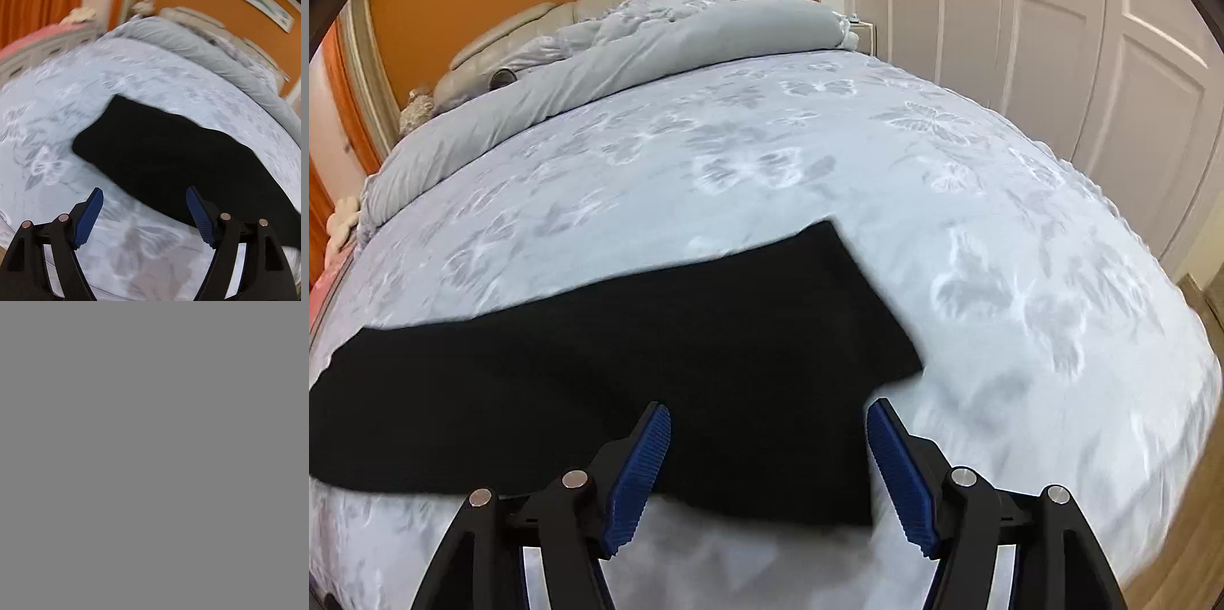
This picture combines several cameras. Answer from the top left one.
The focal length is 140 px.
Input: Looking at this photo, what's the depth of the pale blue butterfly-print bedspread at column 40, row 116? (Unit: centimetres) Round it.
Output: around 23 cm
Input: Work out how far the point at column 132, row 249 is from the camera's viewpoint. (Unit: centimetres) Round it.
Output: around 16 cm
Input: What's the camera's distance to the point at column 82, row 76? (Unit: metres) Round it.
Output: around 0.35 m
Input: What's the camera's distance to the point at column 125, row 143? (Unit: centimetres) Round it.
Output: around 24 cm
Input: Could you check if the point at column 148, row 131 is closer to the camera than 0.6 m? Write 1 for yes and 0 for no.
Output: 1
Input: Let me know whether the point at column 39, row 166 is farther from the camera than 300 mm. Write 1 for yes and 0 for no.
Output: 0
